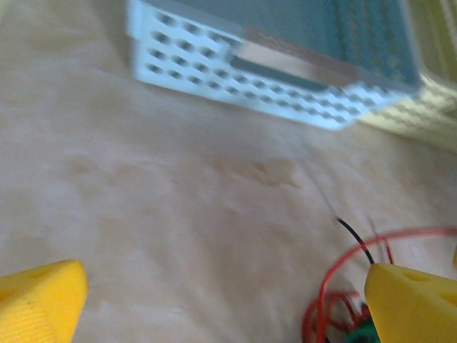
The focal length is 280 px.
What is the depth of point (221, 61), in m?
0.18
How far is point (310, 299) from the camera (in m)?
0.21
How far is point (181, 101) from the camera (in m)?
0.22
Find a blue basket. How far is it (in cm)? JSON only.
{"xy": [235, 68], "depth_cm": 18.7}
